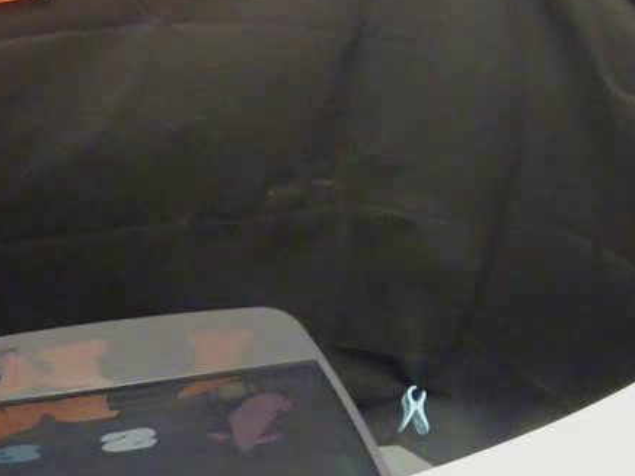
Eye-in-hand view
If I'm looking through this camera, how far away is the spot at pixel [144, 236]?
0.774 metres
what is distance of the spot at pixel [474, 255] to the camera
1.006 metres
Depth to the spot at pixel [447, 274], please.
1.021 metres
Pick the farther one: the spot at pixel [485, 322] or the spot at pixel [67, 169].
The spot at pixel [485, 322]
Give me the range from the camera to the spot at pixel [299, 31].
0.745 metres
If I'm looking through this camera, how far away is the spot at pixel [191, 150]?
0.752 metres
